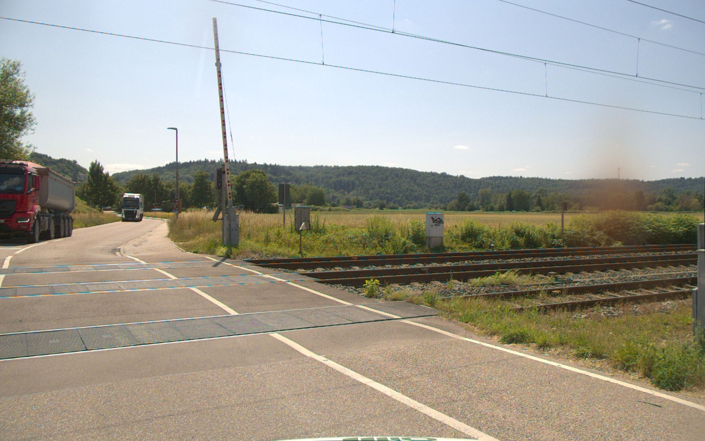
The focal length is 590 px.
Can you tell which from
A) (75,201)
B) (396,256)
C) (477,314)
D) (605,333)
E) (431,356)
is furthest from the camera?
(75,201)

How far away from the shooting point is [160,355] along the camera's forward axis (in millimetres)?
6739

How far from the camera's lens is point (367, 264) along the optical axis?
18544 millimetres

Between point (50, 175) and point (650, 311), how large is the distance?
93.4ft

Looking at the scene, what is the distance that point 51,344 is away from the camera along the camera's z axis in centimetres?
714

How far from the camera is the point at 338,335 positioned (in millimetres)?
7728

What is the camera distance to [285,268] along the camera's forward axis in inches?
638

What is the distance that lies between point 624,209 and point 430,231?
1293 cm

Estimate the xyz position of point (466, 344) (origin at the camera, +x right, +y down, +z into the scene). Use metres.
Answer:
(1.33, 1.49, 7.32)

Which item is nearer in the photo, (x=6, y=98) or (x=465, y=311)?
(x=465, y=311)

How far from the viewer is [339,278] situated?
598 inches

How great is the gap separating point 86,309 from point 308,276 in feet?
19.5

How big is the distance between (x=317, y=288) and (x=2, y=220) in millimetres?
19668

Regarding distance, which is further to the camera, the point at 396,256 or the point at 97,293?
the point at 396,256

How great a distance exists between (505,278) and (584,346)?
7438 millimetres

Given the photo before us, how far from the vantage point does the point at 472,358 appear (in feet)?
21.5

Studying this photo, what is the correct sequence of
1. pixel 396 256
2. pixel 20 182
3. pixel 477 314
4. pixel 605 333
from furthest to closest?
pixel 20 182 → pixel 396 256 → pixel 477 314 → pixel 605 333

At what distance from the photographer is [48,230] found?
2942 centimetres

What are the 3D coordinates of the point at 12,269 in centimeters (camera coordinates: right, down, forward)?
(-886, 128, 1518)

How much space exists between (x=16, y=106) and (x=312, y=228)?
86.1ft

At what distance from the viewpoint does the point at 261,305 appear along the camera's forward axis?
10.2 meters

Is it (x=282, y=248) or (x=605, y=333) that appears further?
(x=282, y=248)

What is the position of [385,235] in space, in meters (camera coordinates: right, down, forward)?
(1.14, 0.72, 25.07)
